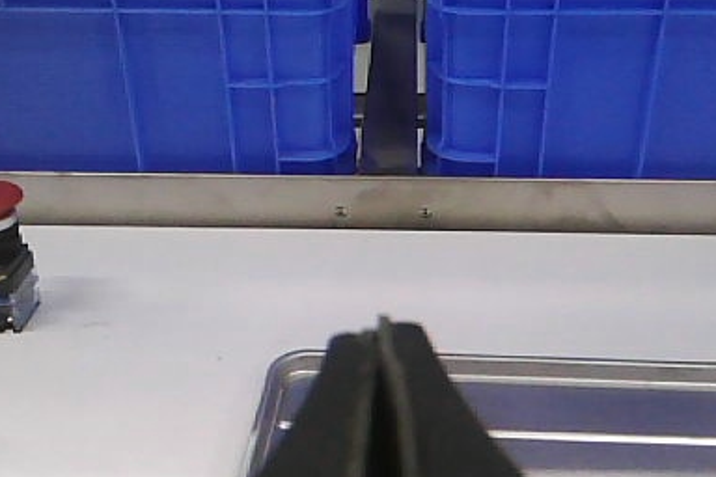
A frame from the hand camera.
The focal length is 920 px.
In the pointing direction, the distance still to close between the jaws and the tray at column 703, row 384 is 27.8 cm.
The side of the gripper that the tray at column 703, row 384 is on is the right.
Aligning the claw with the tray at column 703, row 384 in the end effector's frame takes 15.9 cm to the right and 19.1 cm down.
